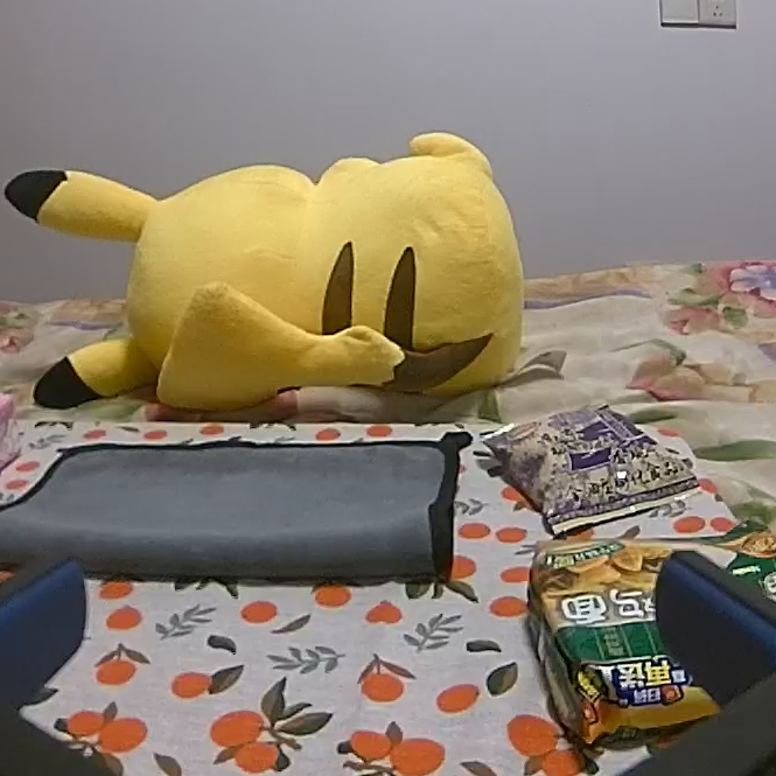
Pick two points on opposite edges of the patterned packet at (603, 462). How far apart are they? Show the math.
Real span ≈ 10.9 cm
Opposite edges: (514, 486), (664, 446)
Apparent span = sqrt((664 - 514)^2 + (486 - 446)^2) = 155 px
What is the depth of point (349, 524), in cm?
50.0
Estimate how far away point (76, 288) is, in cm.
197.1
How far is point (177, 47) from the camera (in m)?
1.768
